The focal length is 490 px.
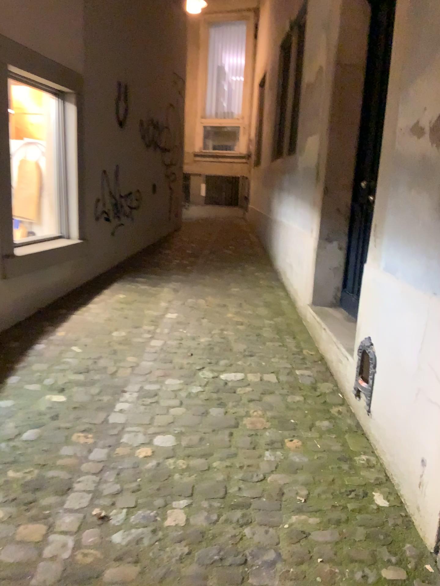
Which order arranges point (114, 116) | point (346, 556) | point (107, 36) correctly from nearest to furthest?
point (346, 556)
point (107, 36)
point (114, 116)

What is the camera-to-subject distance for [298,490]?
6.00ft

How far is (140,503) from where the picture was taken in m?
1.74

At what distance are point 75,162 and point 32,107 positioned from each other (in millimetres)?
633

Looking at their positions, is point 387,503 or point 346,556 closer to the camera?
point 346,556

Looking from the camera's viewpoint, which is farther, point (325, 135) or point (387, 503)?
point (325, 135)

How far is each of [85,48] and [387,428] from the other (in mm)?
3661

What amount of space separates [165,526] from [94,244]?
10.3 feet

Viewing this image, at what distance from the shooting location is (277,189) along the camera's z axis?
16.4ft

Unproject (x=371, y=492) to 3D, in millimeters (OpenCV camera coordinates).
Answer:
(567, 767, 1821)

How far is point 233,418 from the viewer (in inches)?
90.1

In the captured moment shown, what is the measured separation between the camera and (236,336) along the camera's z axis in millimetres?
3242

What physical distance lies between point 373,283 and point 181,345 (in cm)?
136

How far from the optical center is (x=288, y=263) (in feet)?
14.0

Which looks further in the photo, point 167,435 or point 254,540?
point 167,435

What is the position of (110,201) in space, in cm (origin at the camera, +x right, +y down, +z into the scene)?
(-105, -82, 470)

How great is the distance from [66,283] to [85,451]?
7.05 feet

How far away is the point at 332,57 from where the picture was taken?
3154mm

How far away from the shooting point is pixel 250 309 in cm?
379

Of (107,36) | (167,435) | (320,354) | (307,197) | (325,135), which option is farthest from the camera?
(107,36)

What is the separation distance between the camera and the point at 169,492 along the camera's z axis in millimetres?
1802

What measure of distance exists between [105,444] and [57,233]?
2494mm

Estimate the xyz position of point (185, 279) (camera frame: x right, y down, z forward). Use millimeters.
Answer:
(-311, -68, 4539)
